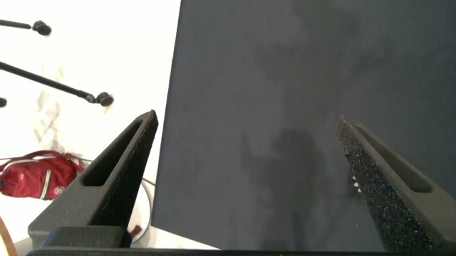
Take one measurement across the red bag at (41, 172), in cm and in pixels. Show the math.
Real size: about 30.7 cm
Edge pixels: (41, 151), (41, 198)
Apparent size = 198 - 151 = 47 px
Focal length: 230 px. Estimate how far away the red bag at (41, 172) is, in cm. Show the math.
Distance = focal length * real size / apparent size = 230 * 30.7 / 47 = 150.2 cm
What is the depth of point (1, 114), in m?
1.726
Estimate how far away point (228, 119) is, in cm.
41.0
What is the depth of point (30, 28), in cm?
151.7
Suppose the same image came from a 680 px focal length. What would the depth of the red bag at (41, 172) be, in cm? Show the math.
Distance = focal length * real size / apparent size = 680 * 30.7 / 47 = 444.2 cm
